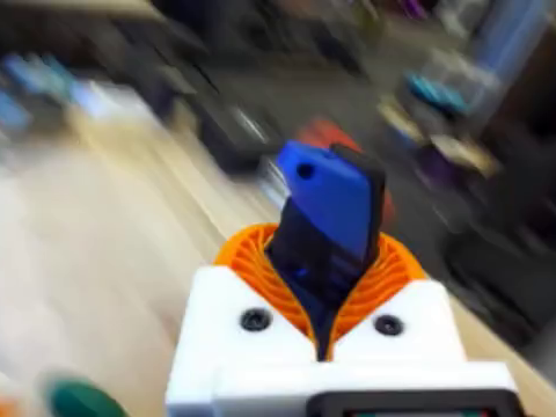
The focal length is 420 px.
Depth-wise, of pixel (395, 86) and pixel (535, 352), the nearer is pixel (535, 352).
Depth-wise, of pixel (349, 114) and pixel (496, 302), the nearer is pixel (496, 302).
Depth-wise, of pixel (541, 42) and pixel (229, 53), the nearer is pixel (541, 42).
